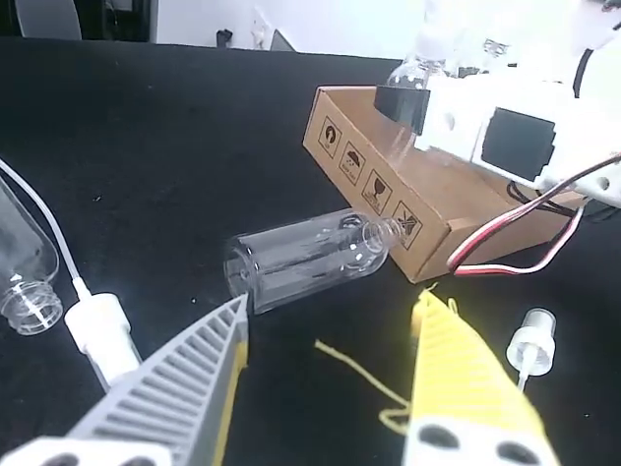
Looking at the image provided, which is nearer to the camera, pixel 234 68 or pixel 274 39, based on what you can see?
pixel 234 68

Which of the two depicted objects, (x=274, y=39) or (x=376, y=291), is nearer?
(x=376, y=291)

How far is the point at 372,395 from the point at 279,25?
4.663 feet

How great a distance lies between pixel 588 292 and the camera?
33.9 centimetres

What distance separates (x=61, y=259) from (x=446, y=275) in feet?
0.79

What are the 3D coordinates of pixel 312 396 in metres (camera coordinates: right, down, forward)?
(0.001, 0.082, 0.223)

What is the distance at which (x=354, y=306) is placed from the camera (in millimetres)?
271

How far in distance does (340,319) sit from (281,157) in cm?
15.1

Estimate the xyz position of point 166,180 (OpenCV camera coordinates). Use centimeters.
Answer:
(-9.8, -3.6, 30.3)

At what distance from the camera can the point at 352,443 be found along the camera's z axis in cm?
21.1

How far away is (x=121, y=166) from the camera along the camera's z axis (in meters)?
0.30

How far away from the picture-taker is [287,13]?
4.514 ft

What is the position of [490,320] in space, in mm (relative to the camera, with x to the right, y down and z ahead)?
(117, 57, 290)

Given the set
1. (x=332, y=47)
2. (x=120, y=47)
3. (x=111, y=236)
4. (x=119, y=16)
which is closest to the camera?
(x=111, y=236)

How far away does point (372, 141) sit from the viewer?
375mm

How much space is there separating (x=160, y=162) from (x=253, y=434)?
0.20 m

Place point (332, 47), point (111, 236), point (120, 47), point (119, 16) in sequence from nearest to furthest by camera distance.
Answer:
point (111, 236)
point (120, 47)
point (332, 47)
point (119, 16)

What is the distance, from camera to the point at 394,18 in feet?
3.20

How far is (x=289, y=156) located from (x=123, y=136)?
12.5 centimetres

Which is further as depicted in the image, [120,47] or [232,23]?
[232,23]

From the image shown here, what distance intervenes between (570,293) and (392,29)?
32.49 inches

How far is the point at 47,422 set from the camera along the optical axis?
18.5cm

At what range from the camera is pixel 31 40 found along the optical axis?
381mm
